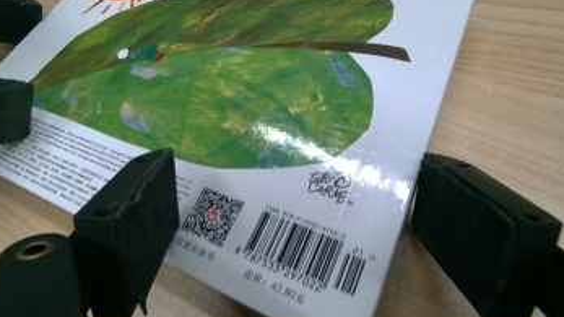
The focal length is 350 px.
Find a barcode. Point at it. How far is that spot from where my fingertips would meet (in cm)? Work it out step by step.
Where the fingertips would meet: at (293, 189), depth ≈ 11.2 cm
Barcode: at (286, 243), depth ≈ 9.0 cm
Ahead = object depth - fingertip depth = 9.0 - 11.2 = -2.2 cm
Right of the fingertips ≈ -0.3 cm
Down from the fingertips ≈ 1.2 cm
Straight-line distance = sqrt(ahead^2 + right^2 + down^2) = sqrt((-2.2)^2 + (-0.3)^2 + 1.2^2) = 2.5 cm
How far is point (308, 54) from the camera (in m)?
0.119
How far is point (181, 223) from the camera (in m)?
0.098
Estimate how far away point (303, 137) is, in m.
0.102
